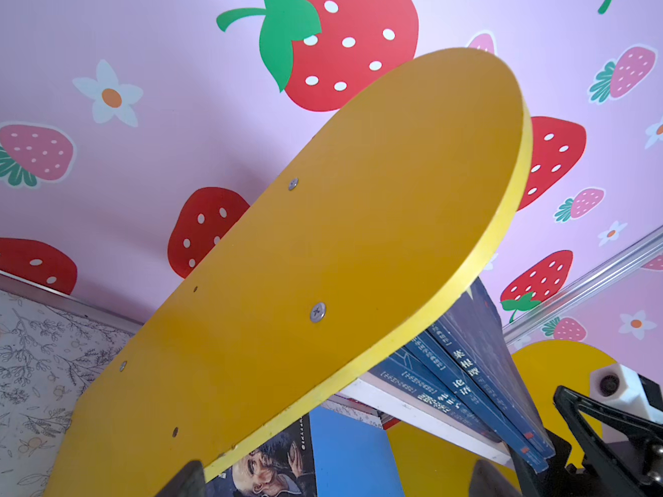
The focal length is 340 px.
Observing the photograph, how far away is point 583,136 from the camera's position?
0.564m

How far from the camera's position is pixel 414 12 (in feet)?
1.362

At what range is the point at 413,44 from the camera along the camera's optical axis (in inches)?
17.09

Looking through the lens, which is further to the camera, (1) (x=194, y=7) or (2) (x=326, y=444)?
(2) (x=326, y=444)

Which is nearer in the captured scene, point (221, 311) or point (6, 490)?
point (221, 311)

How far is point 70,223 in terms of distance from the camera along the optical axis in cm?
46.5

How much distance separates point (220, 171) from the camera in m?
0.473

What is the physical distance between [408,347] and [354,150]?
0.127 meters

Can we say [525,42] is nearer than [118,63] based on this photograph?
No

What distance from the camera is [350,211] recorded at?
195mm

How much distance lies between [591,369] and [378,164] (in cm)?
50.4

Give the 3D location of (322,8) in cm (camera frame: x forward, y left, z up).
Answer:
(39.4, 0.8, 24.0)

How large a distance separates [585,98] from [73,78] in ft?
2.198

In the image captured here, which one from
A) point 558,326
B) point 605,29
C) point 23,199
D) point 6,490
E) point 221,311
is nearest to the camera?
point 221,311

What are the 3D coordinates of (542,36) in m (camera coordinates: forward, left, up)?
(0.460, -0.275, 0.254)

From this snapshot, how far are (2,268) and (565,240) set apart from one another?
985mm

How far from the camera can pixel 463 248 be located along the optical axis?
12.9cm

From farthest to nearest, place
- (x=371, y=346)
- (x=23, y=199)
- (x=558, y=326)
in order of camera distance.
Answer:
(x=558, y=326), (x=23, y=199), (x=371, y=346)

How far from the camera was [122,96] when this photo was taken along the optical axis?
1.307ft

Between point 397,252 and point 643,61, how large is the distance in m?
0.608

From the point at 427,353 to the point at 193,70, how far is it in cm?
38.6

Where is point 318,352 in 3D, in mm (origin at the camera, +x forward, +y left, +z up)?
(157, 6, -47)

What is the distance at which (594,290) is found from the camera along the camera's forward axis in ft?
2.596
